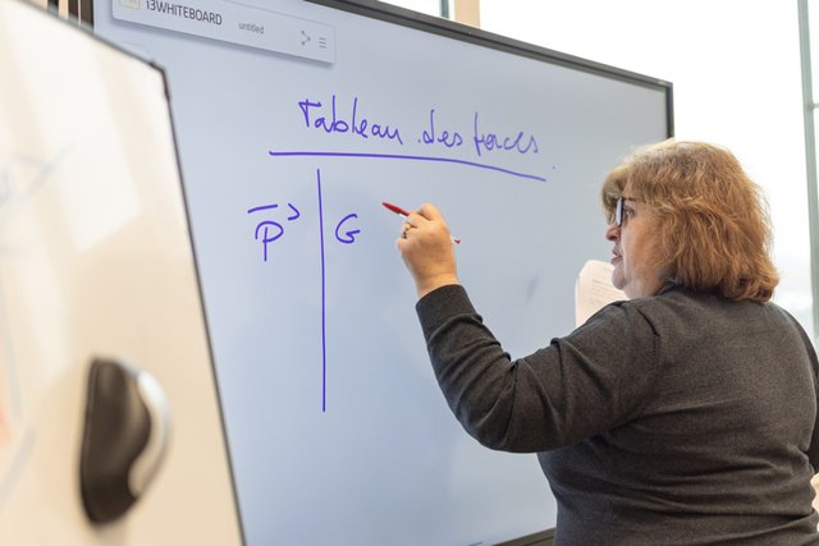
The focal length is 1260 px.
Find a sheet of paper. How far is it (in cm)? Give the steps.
Pixel: (594, 289)
Edge pixels: (579, 325), (605, 262)
Span in pixels = sqrt((605 - 579)**2 + (325 - 262)**2) = 68 px
Physical span ~ 11.5 cm
Depth = focal length * physical span / span in pixels = 1260 * 11.5 / 68 = 213.1 cm
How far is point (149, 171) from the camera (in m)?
1.242
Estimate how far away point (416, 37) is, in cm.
186.1
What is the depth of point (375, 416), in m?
1.774
